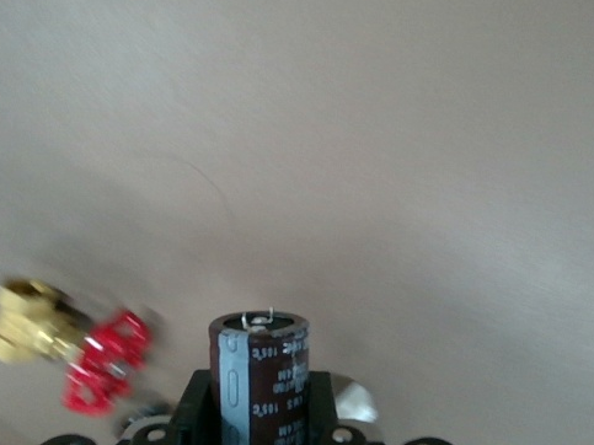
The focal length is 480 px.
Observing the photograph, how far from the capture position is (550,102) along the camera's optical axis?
24.9 centimetres

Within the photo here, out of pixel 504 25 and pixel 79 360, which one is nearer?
pixel 79 360

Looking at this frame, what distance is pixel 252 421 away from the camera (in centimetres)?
13.2

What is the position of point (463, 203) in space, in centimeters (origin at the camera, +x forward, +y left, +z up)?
(25.3, -8.8, 1.0)

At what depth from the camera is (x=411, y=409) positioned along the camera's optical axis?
0.267 metres

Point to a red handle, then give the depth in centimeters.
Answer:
(106,359), 20.7 centimeters

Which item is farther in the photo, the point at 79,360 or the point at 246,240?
the point at 246,240

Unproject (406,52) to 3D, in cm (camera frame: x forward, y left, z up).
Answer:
(24.0, -5.5, 8.5)

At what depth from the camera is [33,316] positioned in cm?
22.3

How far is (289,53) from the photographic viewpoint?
0.776ft

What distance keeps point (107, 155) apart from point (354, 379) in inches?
6.93

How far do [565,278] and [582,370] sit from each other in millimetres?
57

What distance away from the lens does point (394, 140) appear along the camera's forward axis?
24.6cm

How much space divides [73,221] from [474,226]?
0.209m

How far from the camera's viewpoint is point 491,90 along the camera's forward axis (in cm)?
24.6

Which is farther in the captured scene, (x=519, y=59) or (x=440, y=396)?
(x=440, y=396)

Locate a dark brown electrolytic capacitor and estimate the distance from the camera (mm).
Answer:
(262,378), 130 mm

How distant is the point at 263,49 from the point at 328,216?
89 mm

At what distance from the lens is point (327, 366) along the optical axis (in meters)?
0.260
